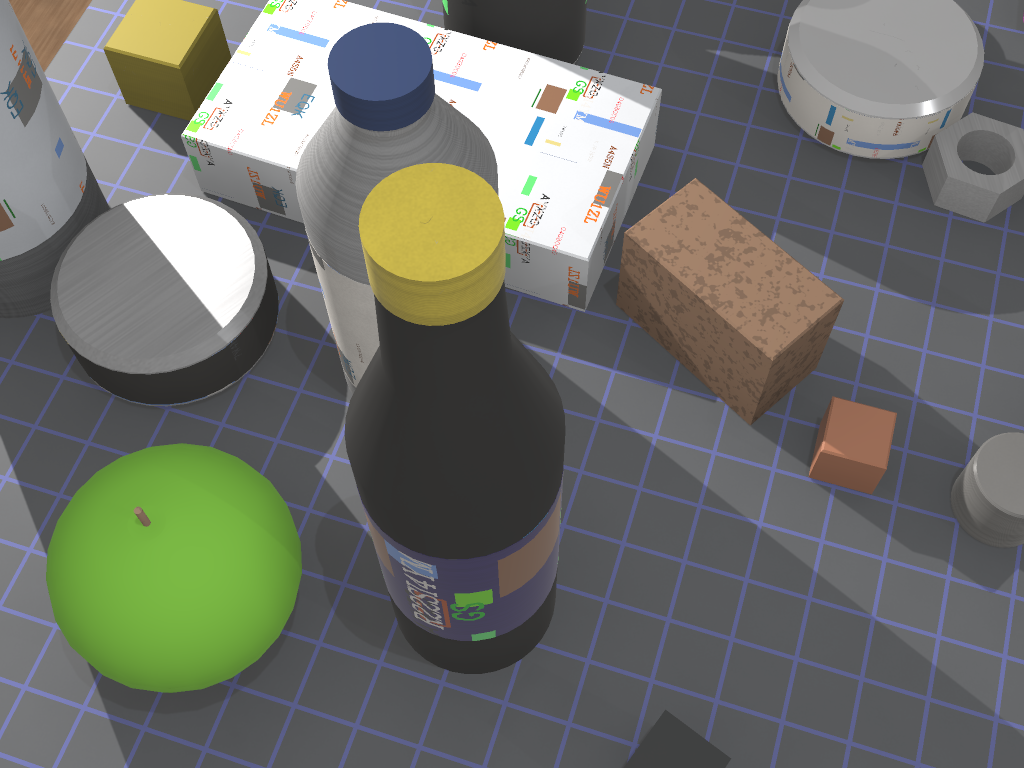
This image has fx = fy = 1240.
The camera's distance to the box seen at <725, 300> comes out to 46 centimeters.
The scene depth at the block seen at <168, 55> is 54 centimeters.
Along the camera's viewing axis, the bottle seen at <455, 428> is 30 centimeters out.
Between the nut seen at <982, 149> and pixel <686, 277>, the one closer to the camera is pixel <686, 277>.
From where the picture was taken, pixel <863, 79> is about 53 centimeters away.
